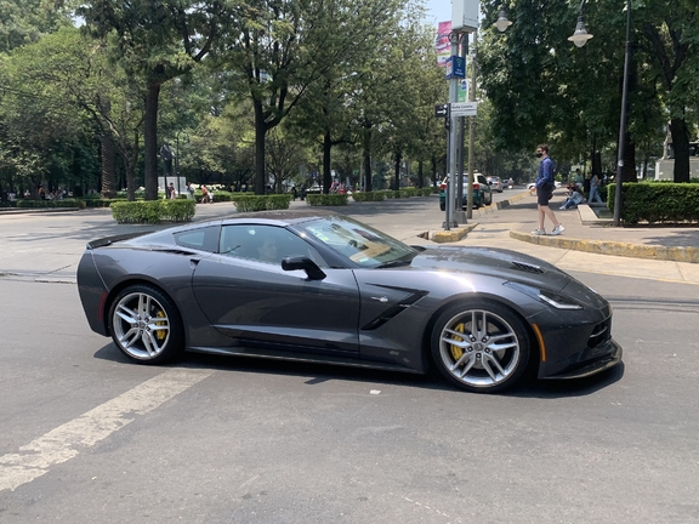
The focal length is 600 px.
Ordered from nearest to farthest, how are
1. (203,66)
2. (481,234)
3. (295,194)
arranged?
(481,234), (203,66), (295,194)

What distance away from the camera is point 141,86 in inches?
1029

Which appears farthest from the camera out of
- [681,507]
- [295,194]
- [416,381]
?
[295,194]

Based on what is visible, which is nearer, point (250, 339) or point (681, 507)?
point (681, 507)

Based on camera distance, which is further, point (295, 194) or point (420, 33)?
point (295, 194)

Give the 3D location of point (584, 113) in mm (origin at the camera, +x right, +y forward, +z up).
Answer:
(10199, 26178, 6457)

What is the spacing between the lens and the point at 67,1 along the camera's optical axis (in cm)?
2091

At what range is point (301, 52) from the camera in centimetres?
2516

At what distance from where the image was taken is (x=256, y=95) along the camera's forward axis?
2564 centimetres

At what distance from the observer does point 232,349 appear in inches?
197

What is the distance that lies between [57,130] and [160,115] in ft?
22.3

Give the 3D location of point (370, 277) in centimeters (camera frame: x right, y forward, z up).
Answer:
(16, 460, -12)

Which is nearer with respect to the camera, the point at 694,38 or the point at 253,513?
the point at 253,513

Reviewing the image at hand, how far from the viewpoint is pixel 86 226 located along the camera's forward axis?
70.9 ft

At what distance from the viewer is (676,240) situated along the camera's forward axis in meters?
11.5

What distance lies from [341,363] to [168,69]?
60.8 ft

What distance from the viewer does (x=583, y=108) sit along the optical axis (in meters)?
27.4

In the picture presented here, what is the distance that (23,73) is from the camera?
3413cm

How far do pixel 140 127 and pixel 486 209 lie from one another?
2494 cm

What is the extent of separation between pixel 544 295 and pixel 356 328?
4.58ft

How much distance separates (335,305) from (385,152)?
38505 mm

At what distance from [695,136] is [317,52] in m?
33.6

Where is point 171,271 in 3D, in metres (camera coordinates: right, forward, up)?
(-1.52, 5.13, -0.08)
